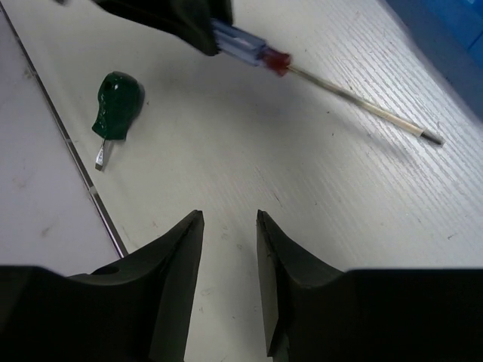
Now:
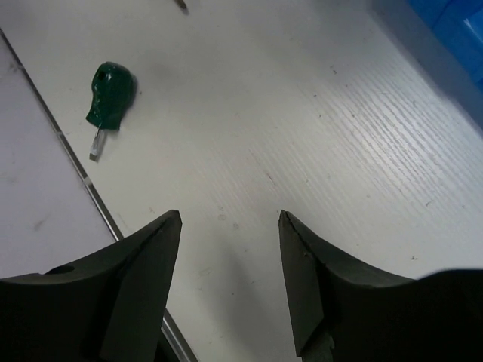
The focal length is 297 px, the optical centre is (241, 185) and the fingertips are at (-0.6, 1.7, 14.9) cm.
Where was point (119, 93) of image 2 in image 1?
[124, 104]
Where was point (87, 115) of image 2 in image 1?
[93, 125]
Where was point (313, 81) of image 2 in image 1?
[328, 97]
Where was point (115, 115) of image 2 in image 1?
[120, 125]
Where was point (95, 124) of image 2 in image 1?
[100, 134]
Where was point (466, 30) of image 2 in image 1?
out of view
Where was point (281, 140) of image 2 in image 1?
[290, 159]
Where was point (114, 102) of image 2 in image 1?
[120, 113]
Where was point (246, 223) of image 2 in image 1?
[250, 245]
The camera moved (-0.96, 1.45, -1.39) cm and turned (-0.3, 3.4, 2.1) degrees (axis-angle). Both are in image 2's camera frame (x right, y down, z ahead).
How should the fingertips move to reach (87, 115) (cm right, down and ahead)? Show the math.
In image 1: (93, 125)
Lens distortion: small
With the camera's turn undone = (93, 125) rotated by (0.3, -3.4, -2.1) degrees = (68, 127)
Shift in x = 68 - 87 = -19 px
Pixels from centre = 68 - 241 = -173 px
Depth = (focal length × move right - pixels from centre × move ahead) / shift = (297 × (-0.96) - (-173) × (-1.39)) / (-19) = (-285.12 - 240.47) / (-19) = -525.59 / (-19) = 27.7 cm
Right of the camera ≈ -14.6 cm
Down from the camera ≈ -6.6 cm
From the fingertips = (right, down, depth) - fingertips = (-14.6, -6.6, 27.7) - (-0.6, 1.7, 14.9) = (-14.0, -8.3, 12.8) cm
If I closed now, would that point be between the fingertips? no
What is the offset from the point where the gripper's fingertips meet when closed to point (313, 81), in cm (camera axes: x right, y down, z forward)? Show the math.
In image 1: (328, 97)
Lens distortion: small, but the point shifts too little to triangulate reliably
Depth ≈ 23.3 cm
Right of the camera ≈ 5.7 cm
Down from the camera ≈ -8.3 cm
From the fingertips = (right, down, depth) - fingertips = (5.7, -8.3, 23.3) - (-0.6, 1.7, 14.9) = (6.3, -10.0, 8.4) cm
If I closed now, would that point be between the fingertips? no
